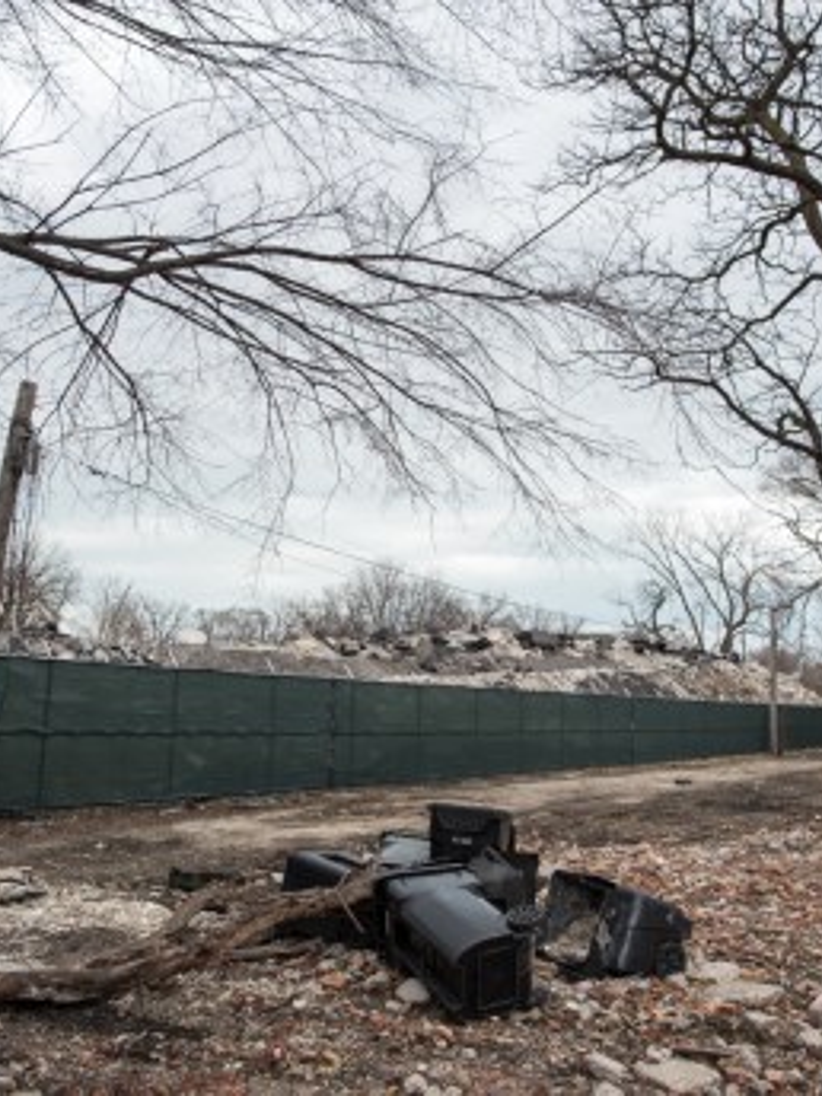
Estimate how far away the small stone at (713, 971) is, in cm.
468.4
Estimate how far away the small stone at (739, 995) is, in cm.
435.2
